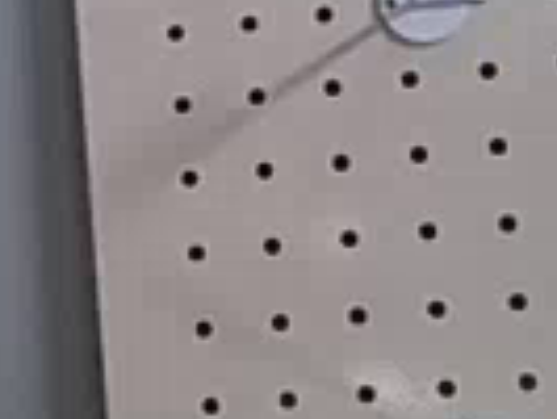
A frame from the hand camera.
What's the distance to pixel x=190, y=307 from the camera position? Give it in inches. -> Looks like 13.7 inches.
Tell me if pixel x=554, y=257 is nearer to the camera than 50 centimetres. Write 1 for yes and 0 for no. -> 1
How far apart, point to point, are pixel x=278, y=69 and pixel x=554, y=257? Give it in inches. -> Straight line: 4.8 inches.
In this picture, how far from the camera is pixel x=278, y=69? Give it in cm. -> Pixel x=278, y=69 sits about 35.4 centimetres away.
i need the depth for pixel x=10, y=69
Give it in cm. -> 38.3 centimetres or so.
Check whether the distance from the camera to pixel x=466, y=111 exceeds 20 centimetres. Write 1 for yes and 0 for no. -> 1
